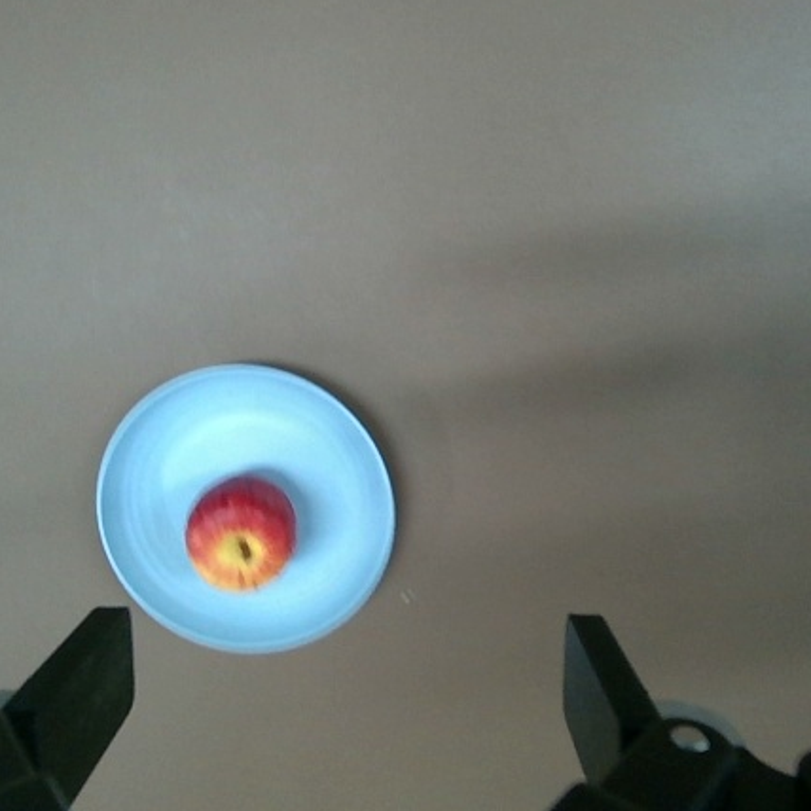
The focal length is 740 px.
- The apple width?
- ~66 millimetres
- 90 millimetres wide hole, the blue plate pass or not
Return a boolean.
- false
- Checking: how far is the apple @ [241, 533] from the blue plate @ [332, 465]?
- ~81 millimetres
